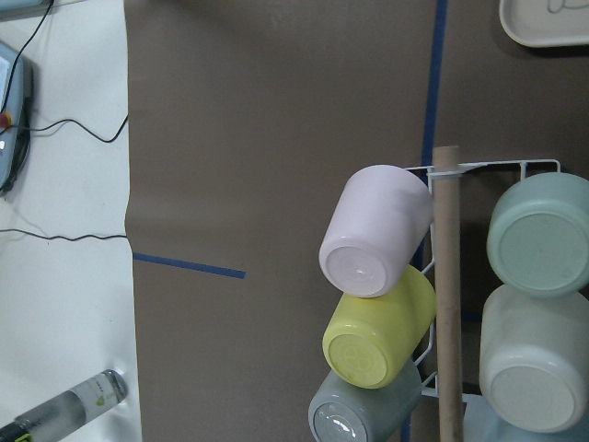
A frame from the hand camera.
How far is the yellow cup from where the picture was taken? Use a full sentence.
Looking through the camera, the yellow cup is about 28.9 centimeters away.
Determine the length of the yellow cup. Use a full sentence.
The longest measurement of the yellow cup is around 9.7 centimeters.
What gripper opening do I need for the yellow cup? Use a full sentence.
A gripper closing on the yellow cup needs an opening of about 6.2 centimeters.
